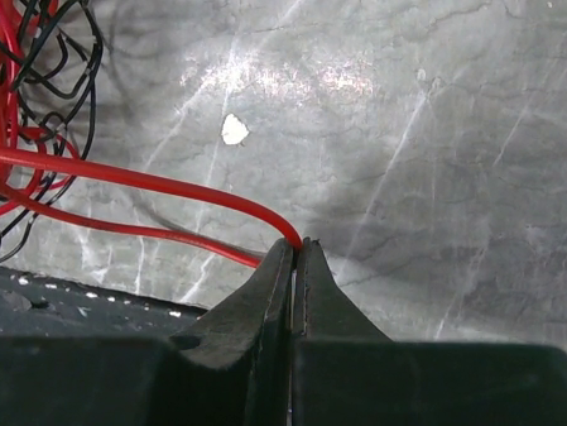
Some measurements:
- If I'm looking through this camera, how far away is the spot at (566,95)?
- approximately 111 millimetres
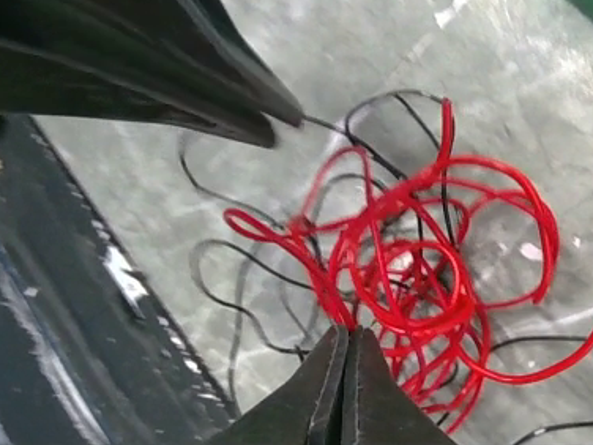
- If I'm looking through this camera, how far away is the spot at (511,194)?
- approximately 207 millimetres
